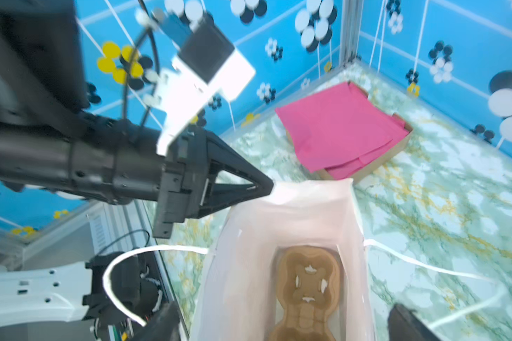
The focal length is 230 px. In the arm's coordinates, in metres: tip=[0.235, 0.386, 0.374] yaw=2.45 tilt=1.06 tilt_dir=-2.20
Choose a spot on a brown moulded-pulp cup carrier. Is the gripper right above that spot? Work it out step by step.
Brown moulded-pulp cup carrier: at (304, 317)
Going straight down, the gripper lands at: (304, 340)
Gap right in the picture ~ 0.003 m
Gap up in the picture ~ 0.028 m
Picture right, in the arm's axes = (cos(yaw), sin(yaw)) = (cos(2.45), sin(2.45)) = (-0.770, 0.638)
Picture up, in the arm's axes = (-sin(yaw), cos(yaw)) = (-0.638, -0.770)
Move = gap right * picture right + gap up * picture up = 0.003 * (-0.770, 0.638) + 0.028 * (-0.638, -0.770) = (-0.020, -0.020) m
Target = tip + move = (0.235, 0.386) + (-0.020, -0.020) = (0.215, 0.366) m
Length of the move = sqrt((-0.020)**2 + (-0.020)**2) = 0.028 m
Lined up (within 0.02 m)? 0.028 >= 0.02, so no
